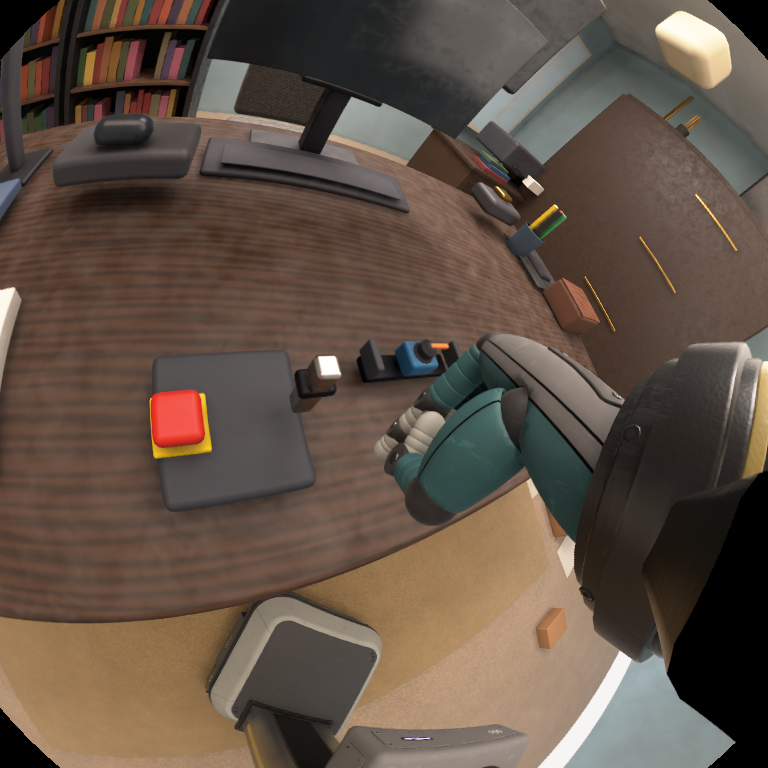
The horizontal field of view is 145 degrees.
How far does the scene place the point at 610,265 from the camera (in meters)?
1.392

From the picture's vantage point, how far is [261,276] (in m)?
0.359

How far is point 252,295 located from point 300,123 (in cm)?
132.0

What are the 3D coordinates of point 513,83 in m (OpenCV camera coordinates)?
(0.279, -0.648, 0.377)

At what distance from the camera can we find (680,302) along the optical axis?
1.058 metres

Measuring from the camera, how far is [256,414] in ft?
0.830

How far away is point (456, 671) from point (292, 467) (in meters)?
1.455

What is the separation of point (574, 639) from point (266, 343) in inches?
102.19

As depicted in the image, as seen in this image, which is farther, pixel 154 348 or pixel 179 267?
pixel 179 267

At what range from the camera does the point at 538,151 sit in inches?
88.32

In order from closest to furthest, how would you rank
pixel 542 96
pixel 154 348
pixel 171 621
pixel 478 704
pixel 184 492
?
pixel 184 492 < pixel 154 348 < pixel 171 621 < pixel 478 704 < pixel 542 96

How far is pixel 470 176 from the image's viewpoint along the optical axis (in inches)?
60.49

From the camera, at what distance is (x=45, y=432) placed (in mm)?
156

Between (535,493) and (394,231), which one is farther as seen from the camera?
(535,493)

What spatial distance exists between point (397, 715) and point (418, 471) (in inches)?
57.74

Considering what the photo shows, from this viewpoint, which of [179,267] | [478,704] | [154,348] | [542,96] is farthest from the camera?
[542,96]

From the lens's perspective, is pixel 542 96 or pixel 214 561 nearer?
pixel 214 561

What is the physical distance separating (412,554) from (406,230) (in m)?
1.112

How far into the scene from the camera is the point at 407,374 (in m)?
0.370

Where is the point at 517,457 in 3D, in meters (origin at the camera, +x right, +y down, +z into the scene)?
(0.035, 0.019, 0.072)

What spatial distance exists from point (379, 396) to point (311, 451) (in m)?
0.116

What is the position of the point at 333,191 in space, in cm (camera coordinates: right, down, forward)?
(-10.0, -38.0, 50.9)

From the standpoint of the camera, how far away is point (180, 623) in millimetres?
565
